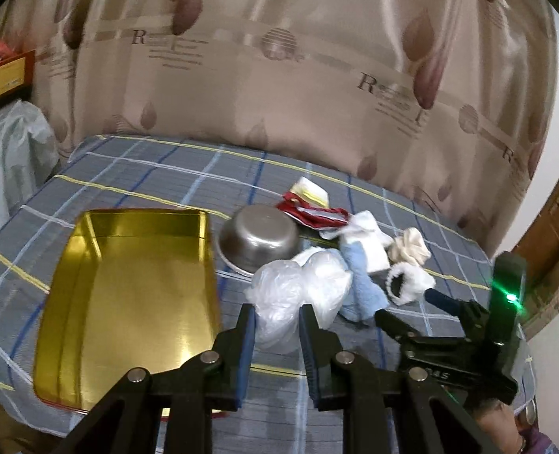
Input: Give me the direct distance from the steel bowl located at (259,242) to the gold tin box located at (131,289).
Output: 17 cm.
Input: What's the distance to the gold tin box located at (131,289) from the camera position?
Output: 23 cm.
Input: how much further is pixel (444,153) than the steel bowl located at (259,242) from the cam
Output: 22 cm.
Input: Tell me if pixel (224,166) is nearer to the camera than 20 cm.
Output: Nope.
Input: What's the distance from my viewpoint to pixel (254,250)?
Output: 30 cm.
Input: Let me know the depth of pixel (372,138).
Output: 53 cm.
